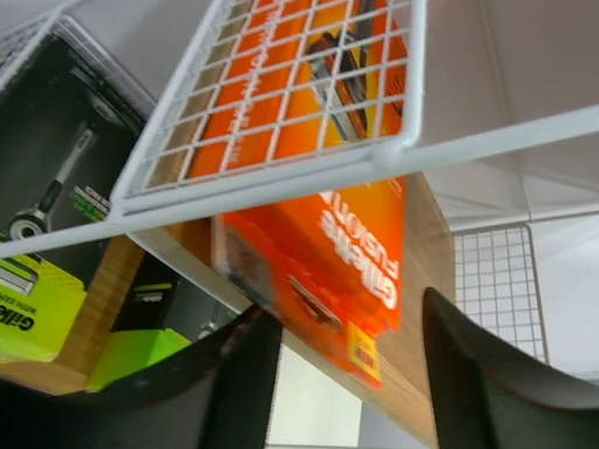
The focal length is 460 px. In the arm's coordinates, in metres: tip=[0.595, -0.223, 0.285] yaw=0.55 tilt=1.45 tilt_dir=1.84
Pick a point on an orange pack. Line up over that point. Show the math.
Orange pack: pixel (318, 257)
Where the gripper would land: (328, 300)
Error right in the image ≈ -0.015 m
Error up in the image ≈ 0.010 m
Image right, in the arm's axes = (cos(yaw), sin(yaw)) = (cos(0.55), sin(0.55)) = (0.853, 0.523)
Image up, in the arm's axes = (-sin(yaw), cos(yaw)) = (-0.523, 0.853)
Move = error right × image right + error up × image up = -0.015 × (0.853, 0.523) + 0.010 × (-0.523, 0.853) = (-0.018, 0.001) m
Goal = tip + move = (0.595, -0.223) + (-0.018, 0.001) = (0.577, -0.222) m
Length of the move = √((-0.018)² + 0.001²) = 0.018 m
Lined up to begin with (within 0.02 m)? 0.018 < 0.02, so yes
